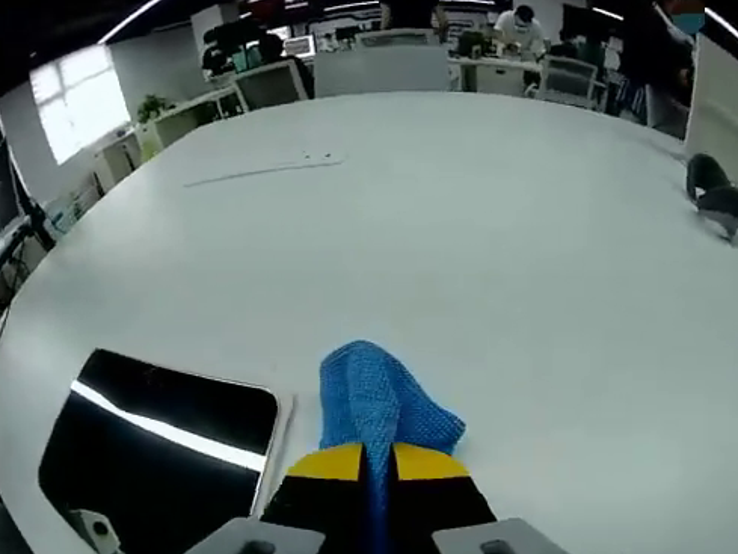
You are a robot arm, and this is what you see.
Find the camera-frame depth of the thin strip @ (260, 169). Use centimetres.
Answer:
The thin strip @ (260, 169) sits about 47.2cm away.
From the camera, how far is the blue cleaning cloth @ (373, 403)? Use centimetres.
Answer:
10.3cm.
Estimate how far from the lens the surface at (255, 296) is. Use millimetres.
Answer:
The surface at (255, 296) sits about 249mm away.
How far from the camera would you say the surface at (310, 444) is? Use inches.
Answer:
Around 6.0in.
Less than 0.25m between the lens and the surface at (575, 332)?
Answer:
yes
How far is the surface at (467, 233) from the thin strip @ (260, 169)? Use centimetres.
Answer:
Best guess: 35.1cm.
